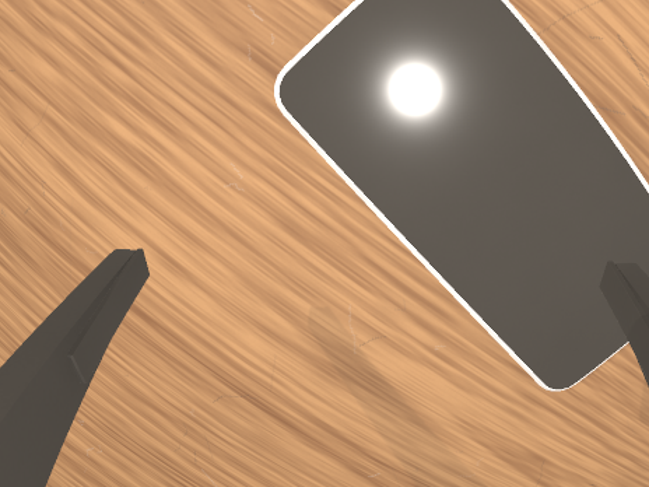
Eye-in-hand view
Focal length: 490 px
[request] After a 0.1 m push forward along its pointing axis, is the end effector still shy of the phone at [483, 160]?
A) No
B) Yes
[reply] A) No
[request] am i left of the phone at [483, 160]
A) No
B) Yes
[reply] B) Yes
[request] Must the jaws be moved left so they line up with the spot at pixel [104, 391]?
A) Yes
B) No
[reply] A) Yes
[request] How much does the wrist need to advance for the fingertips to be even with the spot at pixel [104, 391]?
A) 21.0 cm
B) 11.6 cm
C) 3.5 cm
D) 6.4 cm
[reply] C) 3.5 cm
